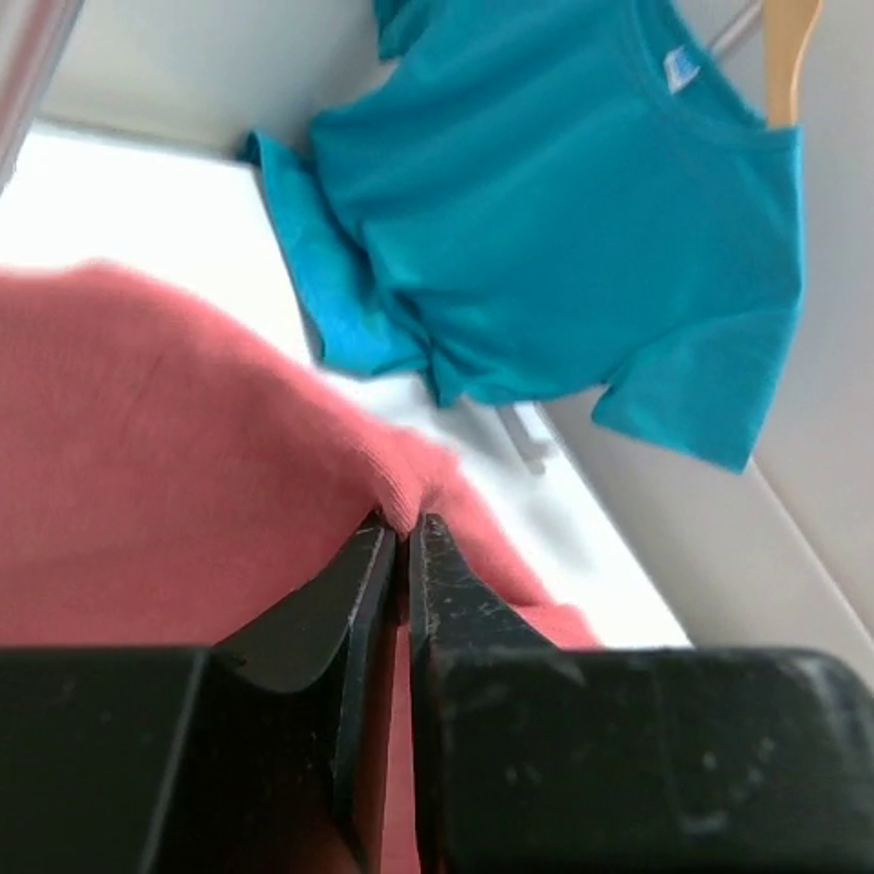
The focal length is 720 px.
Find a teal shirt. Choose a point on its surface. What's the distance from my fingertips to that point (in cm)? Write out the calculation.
Where the fingertips would meet: at (403, 525), depth ~ 14.9 cm
Teal shirt: at (554, 213), depth ~ 59.6 cm
Forward = object depth - fingertip depth = 59.6 - 14.9 = 44.7 cm
Right of the fingertips ~ 10.9 cm
Down from the fingertips ~ -21.2 cm
Total distance = sqrt(forward**2 + right**2 + down**2) = sqrt(44.7**2 + 10.9**2 + (-21.2)**2) = 50.7 cm
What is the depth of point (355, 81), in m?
0.715
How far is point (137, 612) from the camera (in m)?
0.159
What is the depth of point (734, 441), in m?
0.577
